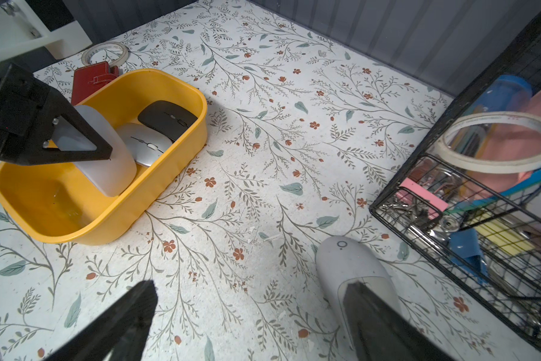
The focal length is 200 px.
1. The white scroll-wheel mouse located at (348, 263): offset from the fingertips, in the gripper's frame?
right 10.0 cm, down 8.3 cm and forward 9.0 cm
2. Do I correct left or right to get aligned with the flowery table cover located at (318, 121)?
right
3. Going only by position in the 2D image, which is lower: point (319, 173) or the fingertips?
the fingertips
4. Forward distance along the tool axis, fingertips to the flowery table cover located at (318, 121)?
29.7 cm
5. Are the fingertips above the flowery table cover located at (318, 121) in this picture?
no
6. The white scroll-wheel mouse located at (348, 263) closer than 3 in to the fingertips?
no
